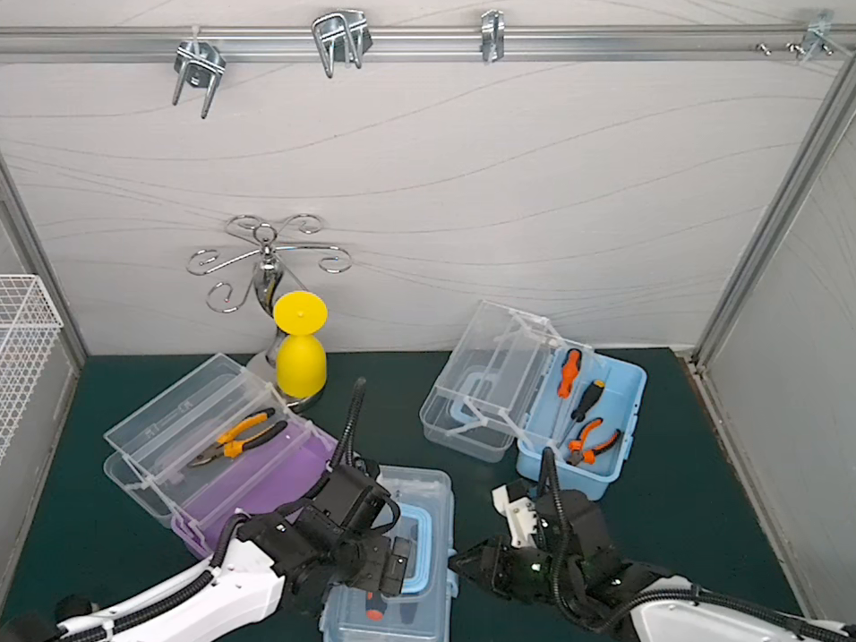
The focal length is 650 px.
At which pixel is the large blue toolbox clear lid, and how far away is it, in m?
(365, 632), 0.805 m
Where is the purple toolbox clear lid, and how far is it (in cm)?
(204, 432), 98.8 cm
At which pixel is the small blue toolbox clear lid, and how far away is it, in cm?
(486, 399), 103.9 cm
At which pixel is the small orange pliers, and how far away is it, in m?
(576, 450), 1.090 m
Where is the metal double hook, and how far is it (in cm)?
(343, 38), 78.6 cm
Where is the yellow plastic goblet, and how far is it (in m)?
(302, 359), 0.984 m
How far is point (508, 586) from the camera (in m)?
0.780
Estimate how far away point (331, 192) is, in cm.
99.7
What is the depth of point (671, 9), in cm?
81.9
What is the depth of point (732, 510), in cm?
106.8
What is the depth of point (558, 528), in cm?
68.1
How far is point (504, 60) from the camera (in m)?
0.805
